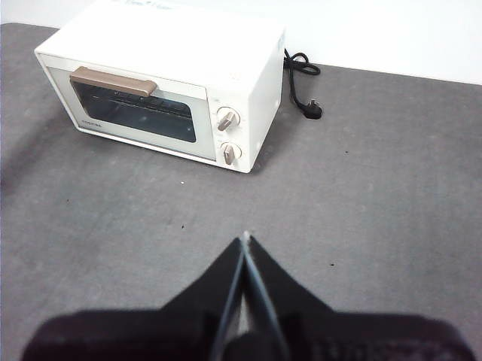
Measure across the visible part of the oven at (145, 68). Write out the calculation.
Actual size: about 41.7 cm
Edges: (42, 43), (280, 102)
Size in the image = sqrt((280 - 42)^2 + (102 - 43)^2) = 245 px
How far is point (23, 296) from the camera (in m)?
0.492
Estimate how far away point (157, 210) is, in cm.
58.5
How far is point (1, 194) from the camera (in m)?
0.605
